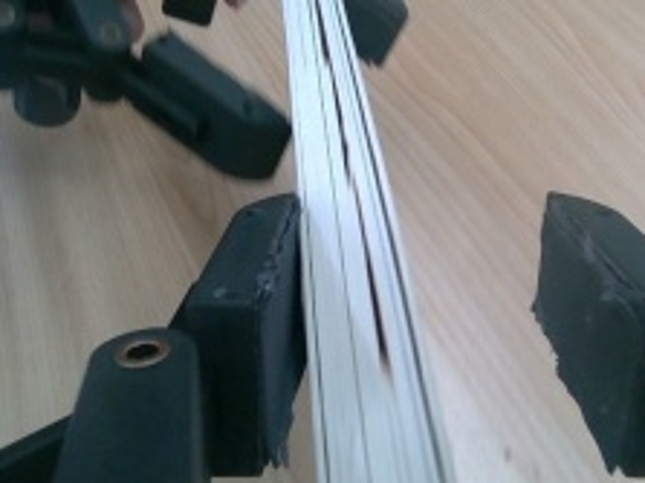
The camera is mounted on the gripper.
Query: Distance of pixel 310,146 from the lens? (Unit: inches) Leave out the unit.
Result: 4.5
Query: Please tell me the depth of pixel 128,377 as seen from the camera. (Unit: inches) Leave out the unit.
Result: 2.7
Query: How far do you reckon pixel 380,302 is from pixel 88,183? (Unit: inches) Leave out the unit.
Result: 8.8
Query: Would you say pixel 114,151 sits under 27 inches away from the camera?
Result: Yes
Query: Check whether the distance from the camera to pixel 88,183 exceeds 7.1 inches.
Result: Yes
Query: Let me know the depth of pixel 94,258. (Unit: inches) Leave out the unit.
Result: 10.0
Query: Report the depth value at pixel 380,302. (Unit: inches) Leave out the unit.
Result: 3.4
